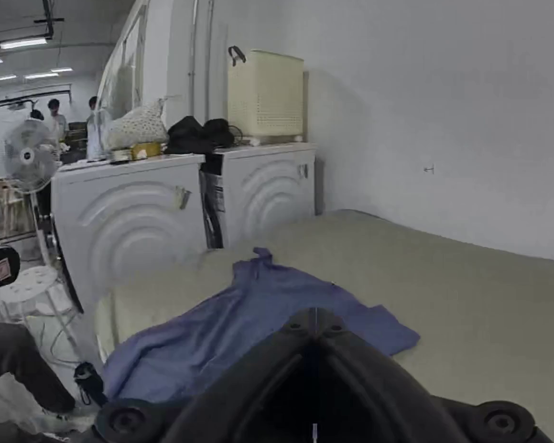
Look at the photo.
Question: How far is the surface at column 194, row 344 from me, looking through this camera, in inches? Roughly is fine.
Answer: Approximately 21 inches.

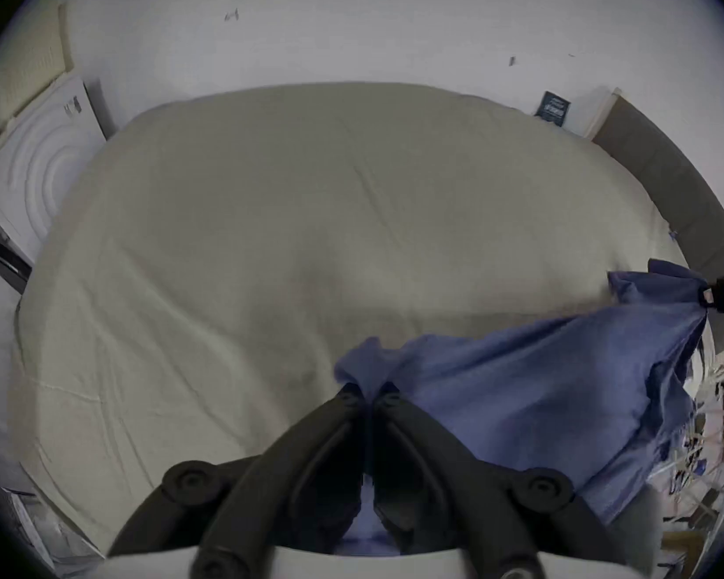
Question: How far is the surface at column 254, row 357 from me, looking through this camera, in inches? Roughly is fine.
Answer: Approximately 9 inches.

